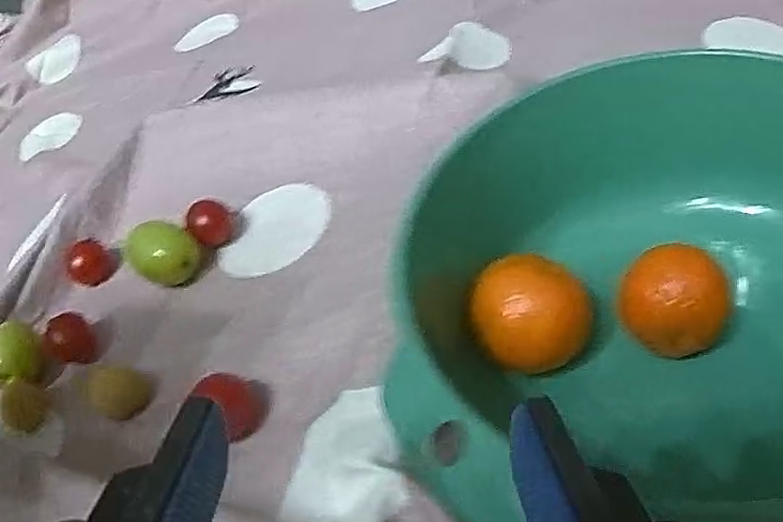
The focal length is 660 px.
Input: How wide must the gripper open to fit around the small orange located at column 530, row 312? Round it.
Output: 0.05 m
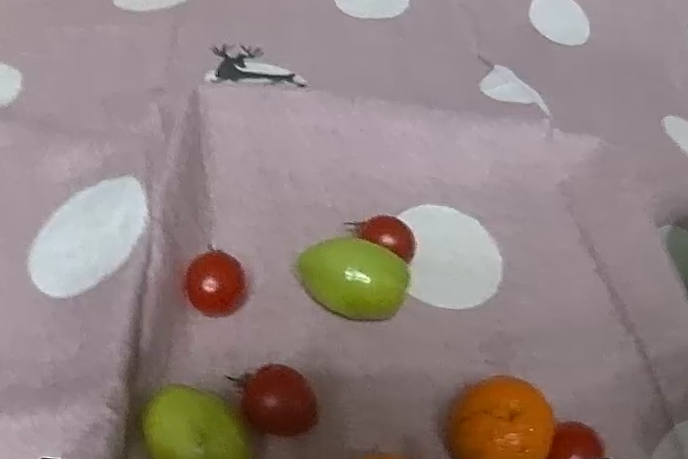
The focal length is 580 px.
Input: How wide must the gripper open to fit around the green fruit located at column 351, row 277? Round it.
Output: 0.03 m
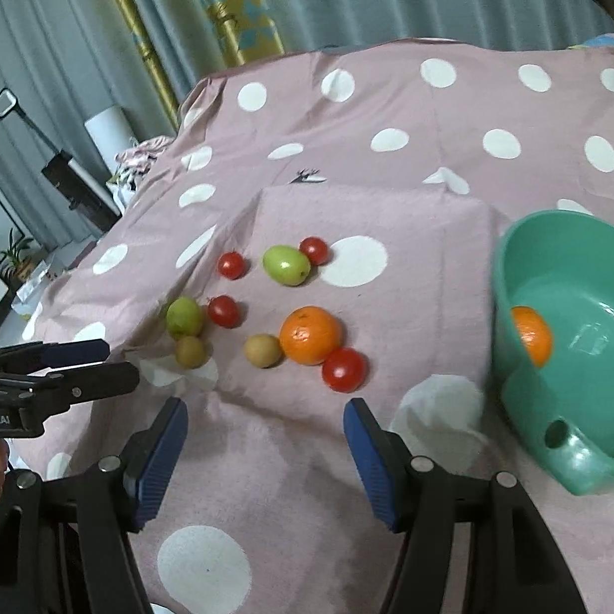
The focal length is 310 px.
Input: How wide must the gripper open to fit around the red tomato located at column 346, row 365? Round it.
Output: 0.03 m
